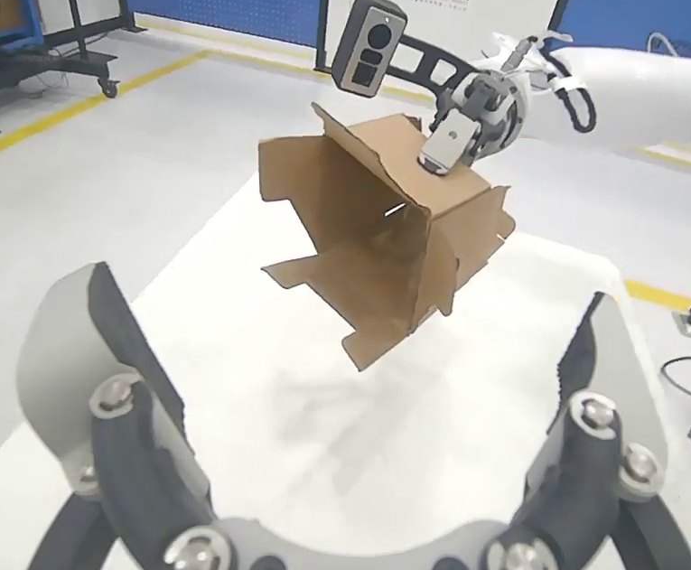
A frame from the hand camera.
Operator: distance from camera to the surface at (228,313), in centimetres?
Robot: Maybe 47.0 centimetres.
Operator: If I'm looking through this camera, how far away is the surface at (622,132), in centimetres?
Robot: Approximately 36.6 centimetres.
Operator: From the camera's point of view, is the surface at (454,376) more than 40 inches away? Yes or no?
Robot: No.
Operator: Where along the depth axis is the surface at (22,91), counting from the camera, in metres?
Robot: About 2.199 metres.
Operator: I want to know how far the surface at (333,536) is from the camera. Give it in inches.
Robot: 12.7 inches or so.
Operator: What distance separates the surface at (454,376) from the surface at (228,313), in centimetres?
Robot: Around 25.0 centimetres.
